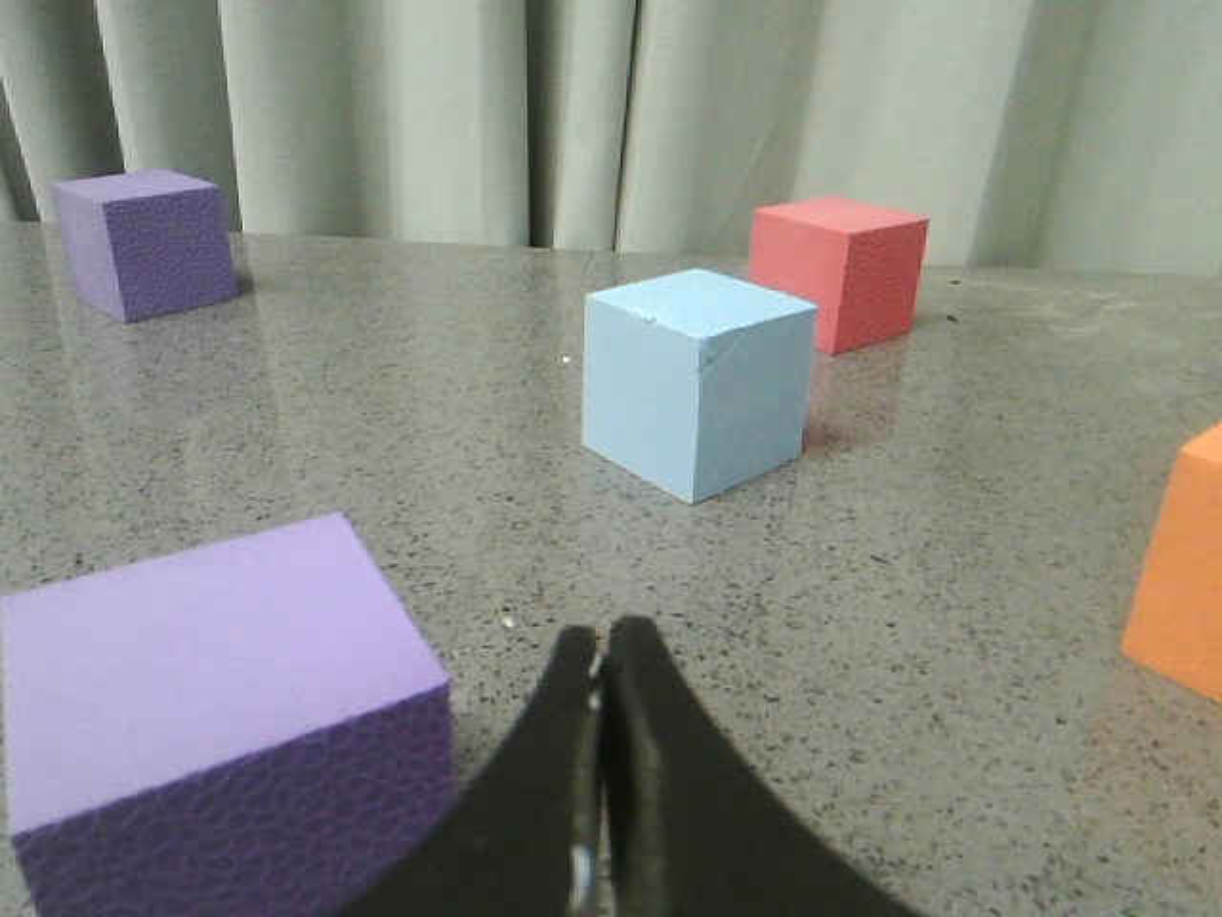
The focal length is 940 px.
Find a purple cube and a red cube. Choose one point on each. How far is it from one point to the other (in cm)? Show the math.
Purple cube: at (146, 243), depth ≈ 46.5 cm
Red cube: at (842, 253), depth ≈ 43.7 cm
Offset in the image plane ≈ 33.5 cm
Depth offset = 46.5 - 43.7 = 2.8 cm
Distance = √(offset in the image plane² + depth offset²) = √(33.5² + 2.8²) = 33.6 cm
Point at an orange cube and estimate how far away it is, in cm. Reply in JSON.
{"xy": [1173, 635], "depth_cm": 24.4}
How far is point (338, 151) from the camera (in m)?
0.640
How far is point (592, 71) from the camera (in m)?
0.577
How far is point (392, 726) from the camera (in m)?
0.147
